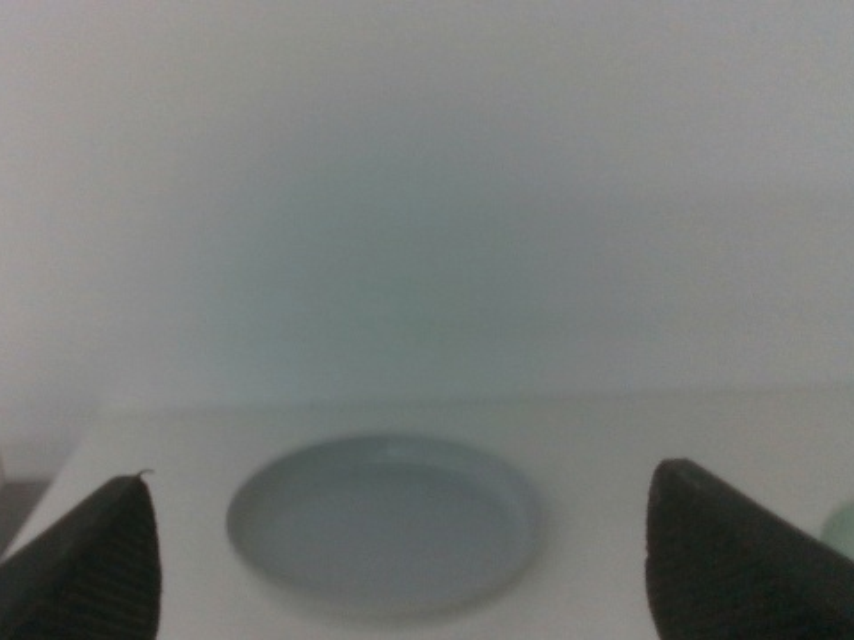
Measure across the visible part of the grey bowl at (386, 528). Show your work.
Real size ≈ 18.7 cm
Edge pixels: (226, 527), (545, 527)
Apparent size = 545 − 226 = 319 px
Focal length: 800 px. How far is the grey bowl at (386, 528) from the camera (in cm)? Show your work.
Distance = focal length × real size / apparent size = 800 × 18.7 / 319 = 46.9 cm
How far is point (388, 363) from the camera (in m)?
0.645
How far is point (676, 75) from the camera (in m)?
0.578
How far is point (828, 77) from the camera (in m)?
0.583
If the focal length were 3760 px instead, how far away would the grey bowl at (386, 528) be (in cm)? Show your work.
Distance = focal length × real size / apparent size = 3760 × 18.7 / 319 = 220.4 cm
